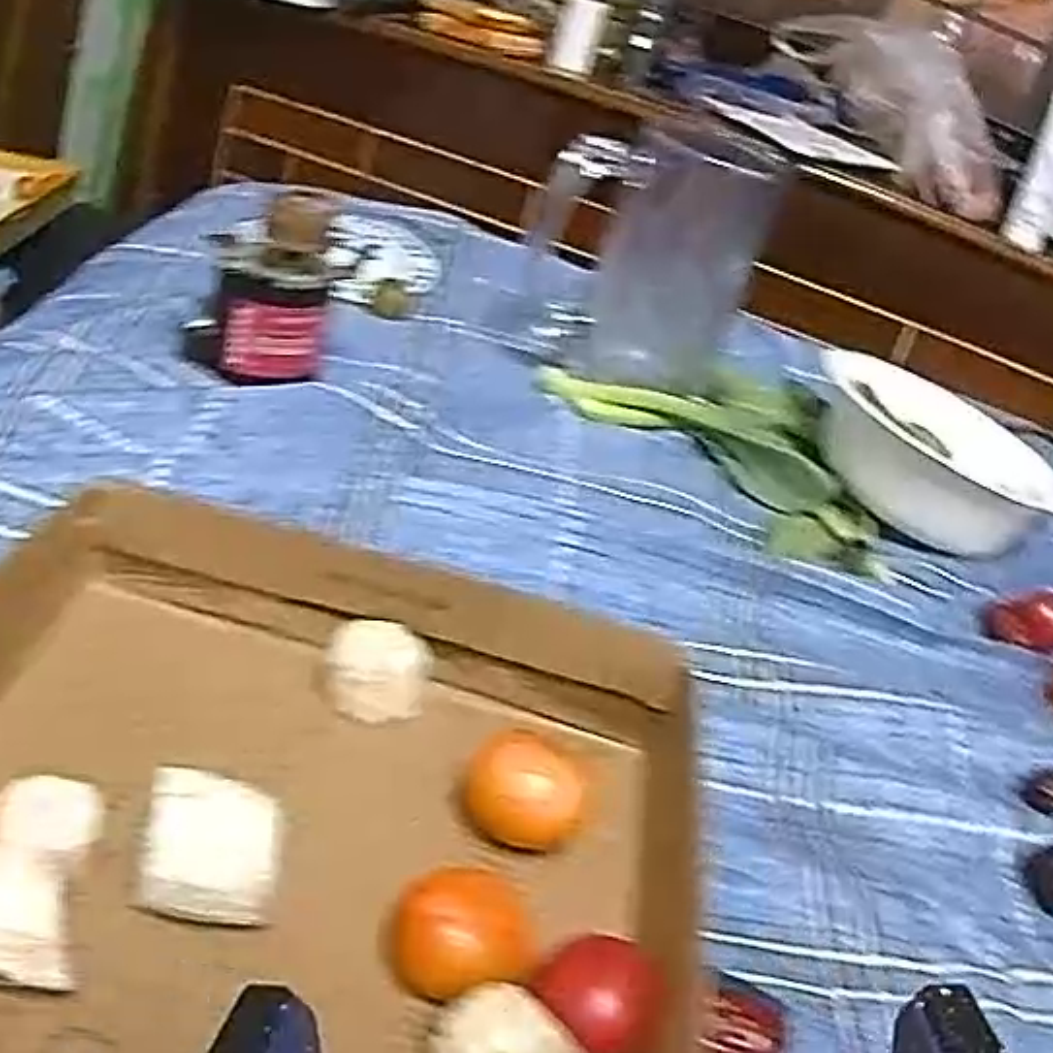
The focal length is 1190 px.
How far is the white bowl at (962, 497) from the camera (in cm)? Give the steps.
Actual size ≈ 12.0 cm
Edges: (826, 403), (1032, 524)
Apparent size = √((1032 − 826)² + (524 − 403)²) = 239 px
Depth = focal length × actual size / apparent size = 1190 × 12.0 / 239 = 59.7 cm
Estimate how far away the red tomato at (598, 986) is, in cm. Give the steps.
Actual size ≈ 2.9 cm
Edges: (563, 946), (646, 1039)
Apparent size = √((646 − 563)² + (1039 − 946)²) = 125 px
Depth = focal length × actual size / apparent size = 1190 × 2.9 / 125 = 27.6 cm
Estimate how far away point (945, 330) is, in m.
1.103
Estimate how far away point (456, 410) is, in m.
0.548
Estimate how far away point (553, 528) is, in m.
0.463
